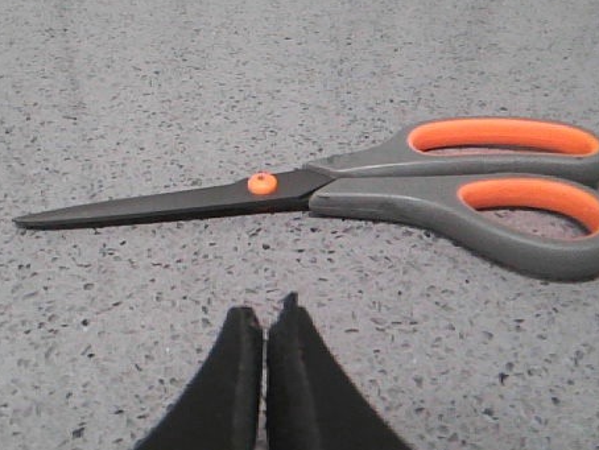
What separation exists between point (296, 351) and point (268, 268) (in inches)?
3.93

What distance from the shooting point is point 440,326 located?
0.180 metres

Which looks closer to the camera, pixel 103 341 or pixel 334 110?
pixel 103 341

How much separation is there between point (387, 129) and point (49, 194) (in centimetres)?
13.1

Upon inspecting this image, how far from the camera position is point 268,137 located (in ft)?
0.832

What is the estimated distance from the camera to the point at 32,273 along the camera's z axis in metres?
0.191

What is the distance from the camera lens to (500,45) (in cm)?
32.5

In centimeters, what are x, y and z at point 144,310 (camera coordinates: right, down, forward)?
(-4.3, 2.4, 18.1)

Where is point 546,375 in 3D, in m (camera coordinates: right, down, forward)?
(0.061, 0.037, 0.169)

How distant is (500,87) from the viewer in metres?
0.290

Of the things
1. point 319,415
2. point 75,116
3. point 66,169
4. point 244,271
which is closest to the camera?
point 319,415

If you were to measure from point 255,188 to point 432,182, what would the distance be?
0.194ft

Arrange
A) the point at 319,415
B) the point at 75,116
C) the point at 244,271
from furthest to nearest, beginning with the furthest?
the point at 75,116, the point at 244,271, the point at 319,415

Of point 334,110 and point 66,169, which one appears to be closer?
point 66,169

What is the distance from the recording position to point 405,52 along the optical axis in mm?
318

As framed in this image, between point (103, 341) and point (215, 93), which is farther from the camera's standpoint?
point (215, 93)

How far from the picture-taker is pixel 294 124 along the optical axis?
0.857 feet

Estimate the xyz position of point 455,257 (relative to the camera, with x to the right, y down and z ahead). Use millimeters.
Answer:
(47, 10, 202)

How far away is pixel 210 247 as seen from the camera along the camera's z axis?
0.202 meters

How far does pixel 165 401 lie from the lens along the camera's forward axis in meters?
0.159

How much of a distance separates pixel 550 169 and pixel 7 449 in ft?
0.610

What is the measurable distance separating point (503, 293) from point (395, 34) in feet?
0.608

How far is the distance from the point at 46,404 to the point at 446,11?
0.974ft
